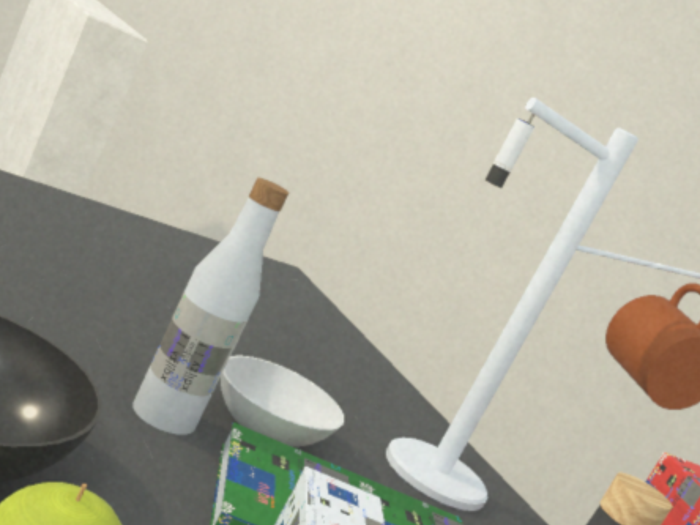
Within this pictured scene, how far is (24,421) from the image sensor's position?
68.1 cm

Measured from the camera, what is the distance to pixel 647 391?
978 mm

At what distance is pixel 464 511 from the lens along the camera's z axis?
949mm

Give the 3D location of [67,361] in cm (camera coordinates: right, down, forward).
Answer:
(-21.4, 7.5, 70.0)

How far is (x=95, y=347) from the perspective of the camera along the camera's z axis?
2.946 ft

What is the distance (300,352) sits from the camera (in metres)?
1.175

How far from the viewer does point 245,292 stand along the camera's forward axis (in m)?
0.784

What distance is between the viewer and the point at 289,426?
0.841 meters

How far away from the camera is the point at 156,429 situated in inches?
31.51

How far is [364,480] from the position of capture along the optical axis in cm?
84.5
